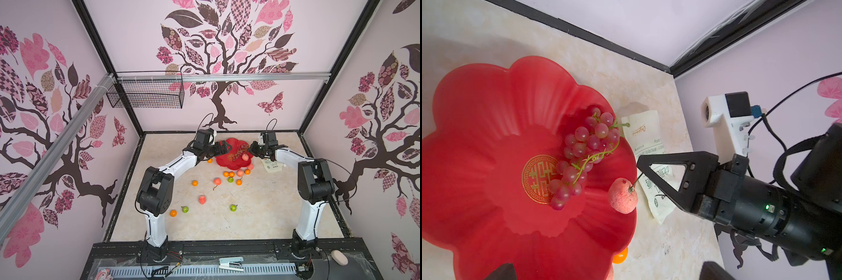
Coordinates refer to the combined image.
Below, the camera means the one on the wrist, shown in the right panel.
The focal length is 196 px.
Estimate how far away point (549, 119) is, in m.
0.266
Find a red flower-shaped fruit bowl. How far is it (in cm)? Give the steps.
Location: (475, 166)
Edges: (423, 139), (633, 233)
Span in pixels = sqrt((633 - 423)^2 + (233 - 139)^2) = 230 px
Physical span ≈ 23.8 cm
Distance = focal length * physical span / span in pixels = 196 * 23.8 / 230 = 20.3 cm
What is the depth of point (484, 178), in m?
0.206
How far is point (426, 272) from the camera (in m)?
0.165
